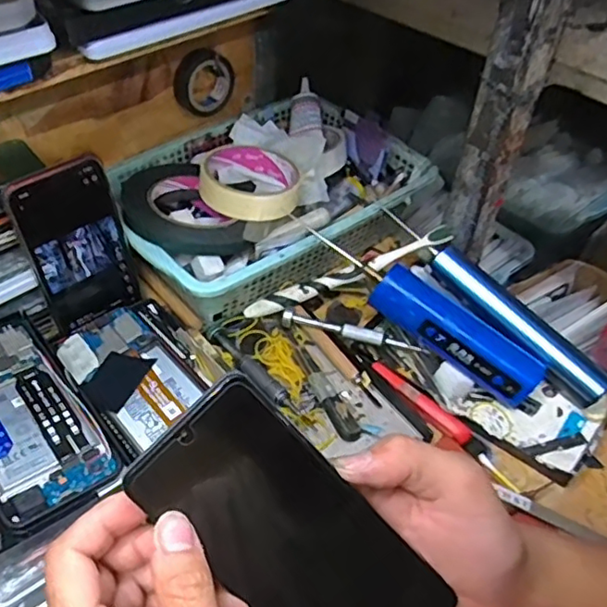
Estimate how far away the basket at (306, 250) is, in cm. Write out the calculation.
Endpoints: (143, 259), (398, 139)
Real size ≈ 26.2 cm
Apparent size = √((398 - 143)² + (259 - 139)²) = 282 px
Focal length ≈ 600 px
Distance = focal length · real size / apparent size = 600 · 26.2 / 282 = 55.7 cm
